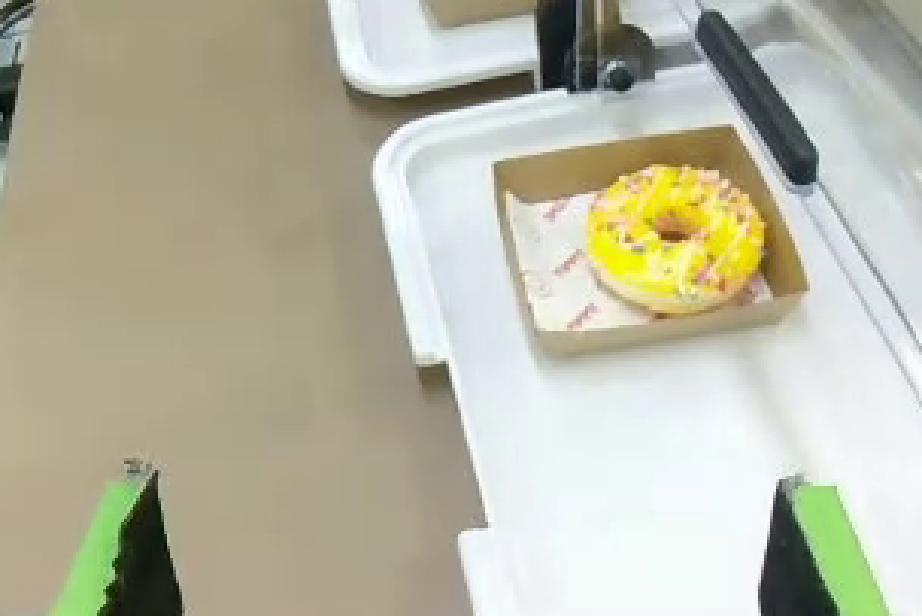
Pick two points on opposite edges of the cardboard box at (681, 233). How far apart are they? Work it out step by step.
Physical span ≈ 14.9 cm
Edge pixels: (508, 262), (780, 218)
Apparent span = √((780 - 508)² + (262 - 218)²) = 276 px
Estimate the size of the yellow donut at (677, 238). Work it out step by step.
Physical span ≈ 9.2 cm
Edge pixels: (589, 239), (765, 239)
Apparent span = 765 - 589 = 176 px
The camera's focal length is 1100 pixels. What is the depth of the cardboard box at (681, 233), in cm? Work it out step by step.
Depth = focal length · physical span / apparent span = 1100 · 14.9 / 276 = 59.4 cm
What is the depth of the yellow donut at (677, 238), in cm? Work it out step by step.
Depth = focal length · physical span / apparent span = 1100 · 9.2 / 176 = 57.5 cm
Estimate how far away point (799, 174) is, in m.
0.354
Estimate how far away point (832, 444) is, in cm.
48.7
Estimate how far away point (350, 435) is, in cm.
54.1
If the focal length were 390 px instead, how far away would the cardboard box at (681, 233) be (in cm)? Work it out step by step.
Depth = focal length · physical span / apparent span = 390 · 14.9 / 276 = 21.1 cm
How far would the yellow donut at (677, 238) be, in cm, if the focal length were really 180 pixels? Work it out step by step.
Depth = focal length · physical span / apparent span = 180 · 9.2 / 176 = 9.4 cm
